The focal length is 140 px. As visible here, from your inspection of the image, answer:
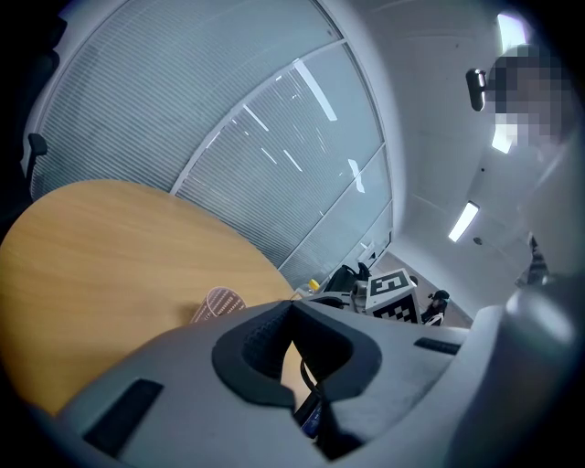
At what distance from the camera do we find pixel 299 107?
692 millimetres

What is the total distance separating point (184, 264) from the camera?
0.336 metres

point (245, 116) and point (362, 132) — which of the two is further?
point (362, 132)

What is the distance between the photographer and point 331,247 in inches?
67.00

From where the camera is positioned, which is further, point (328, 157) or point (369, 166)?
point (369, 166)

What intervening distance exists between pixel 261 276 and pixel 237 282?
175 millimetres

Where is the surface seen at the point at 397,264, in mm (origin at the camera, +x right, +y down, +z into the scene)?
(2995, 843, 3326)

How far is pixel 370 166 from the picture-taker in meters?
1.295

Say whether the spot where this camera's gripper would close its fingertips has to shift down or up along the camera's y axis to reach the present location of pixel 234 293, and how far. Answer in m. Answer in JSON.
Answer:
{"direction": "down", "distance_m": 0.071}

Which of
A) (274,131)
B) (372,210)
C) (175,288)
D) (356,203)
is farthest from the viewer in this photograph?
(372,210)

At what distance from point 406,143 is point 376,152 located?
86.9cm

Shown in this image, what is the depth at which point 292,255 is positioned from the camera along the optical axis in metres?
1.385

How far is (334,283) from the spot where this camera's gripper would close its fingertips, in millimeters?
613

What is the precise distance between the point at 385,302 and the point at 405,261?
4.136 meters

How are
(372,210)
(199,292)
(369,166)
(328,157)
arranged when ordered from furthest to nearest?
(372,210)
(369,166)
(328,157)
(199,292)

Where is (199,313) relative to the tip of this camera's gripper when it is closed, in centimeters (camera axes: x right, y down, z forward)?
(-17.5, 8.9, 9.5)

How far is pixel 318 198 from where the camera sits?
3.870 ft

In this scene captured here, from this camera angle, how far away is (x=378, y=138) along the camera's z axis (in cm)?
114.3

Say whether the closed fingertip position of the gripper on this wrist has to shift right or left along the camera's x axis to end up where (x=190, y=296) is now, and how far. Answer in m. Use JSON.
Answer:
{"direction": "left", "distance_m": 0.251}

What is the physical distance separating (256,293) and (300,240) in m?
0.910

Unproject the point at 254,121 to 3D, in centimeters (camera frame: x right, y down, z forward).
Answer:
(-20.8, -64.3, 63.5)

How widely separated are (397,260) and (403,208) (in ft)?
5.169

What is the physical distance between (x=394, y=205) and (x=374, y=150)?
1.333m

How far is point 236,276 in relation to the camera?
479mm

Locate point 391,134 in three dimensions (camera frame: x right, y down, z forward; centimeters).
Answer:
(117.0, -117.6, 119.5)

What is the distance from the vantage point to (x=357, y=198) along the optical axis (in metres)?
1.463

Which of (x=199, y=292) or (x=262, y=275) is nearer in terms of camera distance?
(x=199, y=292)
